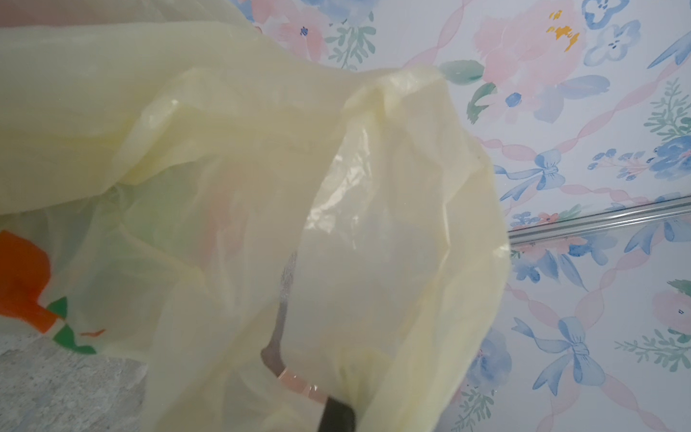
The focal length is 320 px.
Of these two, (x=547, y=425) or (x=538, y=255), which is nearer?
(x=547, y=425)

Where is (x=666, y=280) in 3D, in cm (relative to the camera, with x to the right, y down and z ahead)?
(76.9, 14.3, 74.7)

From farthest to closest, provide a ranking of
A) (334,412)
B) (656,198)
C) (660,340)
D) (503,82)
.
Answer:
1. (656,198)
2. (660,340)
3. (503,82)
4. (334,412)

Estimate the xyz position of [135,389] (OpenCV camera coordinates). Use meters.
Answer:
(-0.143, 0.110, 0.235)

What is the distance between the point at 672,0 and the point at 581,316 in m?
0.658

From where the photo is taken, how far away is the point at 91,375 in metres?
0.215

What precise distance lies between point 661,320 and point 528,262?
11.60 inches

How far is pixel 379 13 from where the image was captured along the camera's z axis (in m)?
0.443

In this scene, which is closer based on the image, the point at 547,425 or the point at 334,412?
the point at 334,412

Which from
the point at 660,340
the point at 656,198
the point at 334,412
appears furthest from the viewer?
the point at 656,198

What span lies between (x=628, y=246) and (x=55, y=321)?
1.094 metres

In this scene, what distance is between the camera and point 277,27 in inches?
18.19

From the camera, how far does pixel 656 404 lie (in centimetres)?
67.4

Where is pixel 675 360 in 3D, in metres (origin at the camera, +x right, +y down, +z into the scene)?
(0.717, 0.291, 0.686)

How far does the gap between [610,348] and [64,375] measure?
977 millimetres

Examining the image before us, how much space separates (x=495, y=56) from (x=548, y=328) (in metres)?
0.664

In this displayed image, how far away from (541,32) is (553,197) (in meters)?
0.473

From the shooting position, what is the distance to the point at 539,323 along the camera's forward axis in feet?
2.742

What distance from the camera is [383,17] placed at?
1.472 feet

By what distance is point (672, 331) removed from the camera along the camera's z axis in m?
0.707

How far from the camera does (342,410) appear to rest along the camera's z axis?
2.95 inches

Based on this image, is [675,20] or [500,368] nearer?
[675,20]

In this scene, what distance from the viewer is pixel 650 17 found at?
43.7cm
